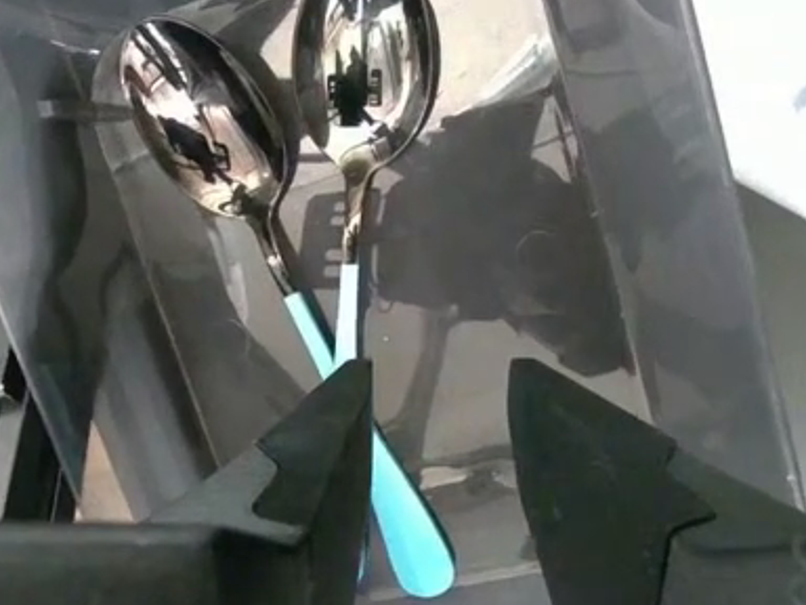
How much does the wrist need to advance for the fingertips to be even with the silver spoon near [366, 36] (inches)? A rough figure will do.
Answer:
3
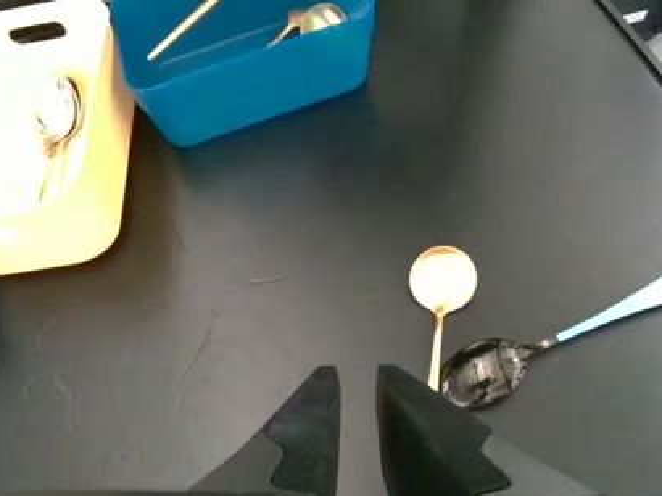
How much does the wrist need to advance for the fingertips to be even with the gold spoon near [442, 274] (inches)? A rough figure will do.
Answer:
8
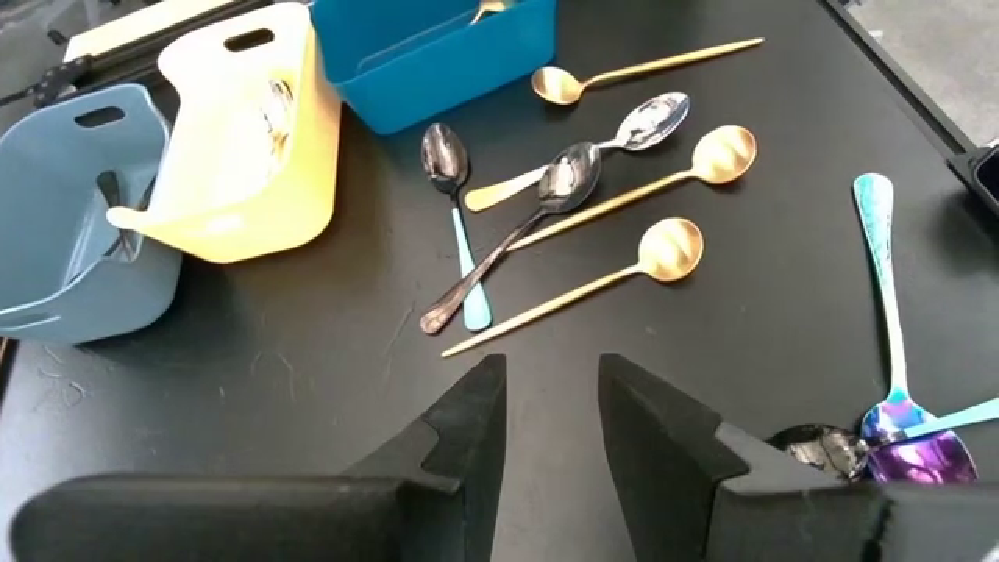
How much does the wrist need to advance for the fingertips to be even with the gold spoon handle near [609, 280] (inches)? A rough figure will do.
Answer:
8
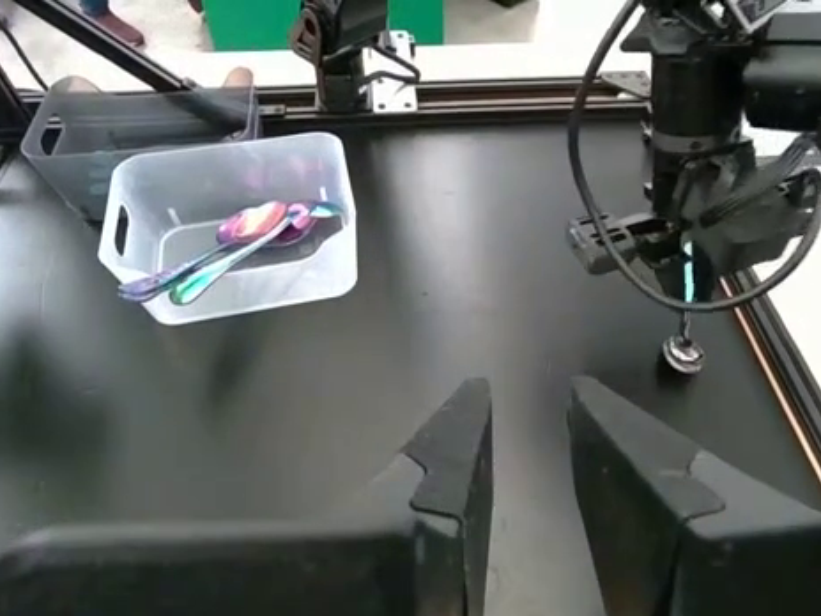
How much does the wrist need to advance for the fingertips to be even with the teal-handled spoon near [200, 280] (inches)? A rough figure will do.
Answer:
13
